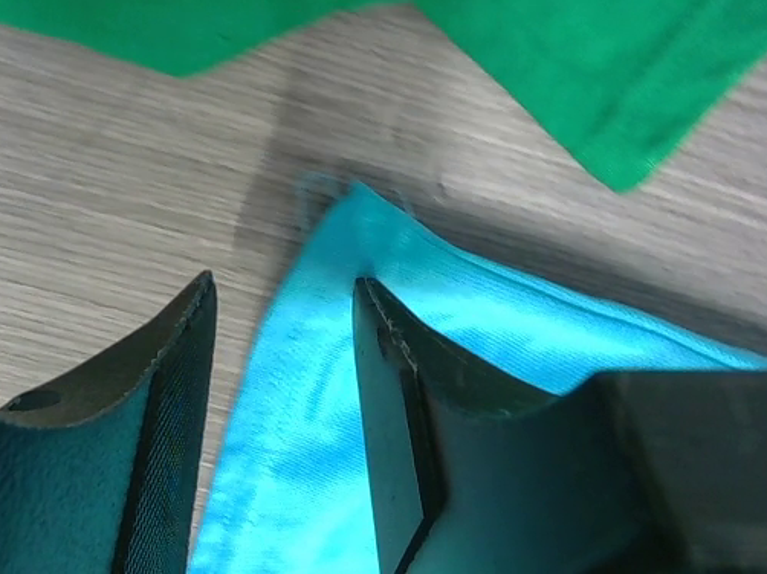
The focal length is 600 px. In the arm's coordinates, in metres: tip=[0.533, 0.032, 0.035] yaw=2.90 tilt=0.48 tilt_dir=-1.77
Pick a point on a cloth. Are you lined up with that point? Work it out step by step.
Cloth: at (289, 512)
Spot straight below the gripper: (290, 259)
Gap right in the picture ≈ -0.001 m
Gap up in the picture ≈ -0.094 m
Picture right, in the arm's axes = (cos(yaw), sin(yaw)) = (cos(2.90), sin(2.90)) = (-0.971, 0.239)
Picture up, in the arm's axes = (-sin(yaw), cos(yaw)) = (-0.239, -0.971)
Move = gap right × picture right + gap up × picture up = -0.001 × (-0.971, 0.239) + (-0.094) × (-0.239, -0.971) = (0.023, 0.091) m
Target = tip + move = (0.533, 0.032) + (0.023, 0.091) = (0.556, 0.123) m
Distance to move = √(0.023² + 0.091²) = 0.094 m
Lined up (within 0.02 m)? 0.094 ≥ 0.02, so no
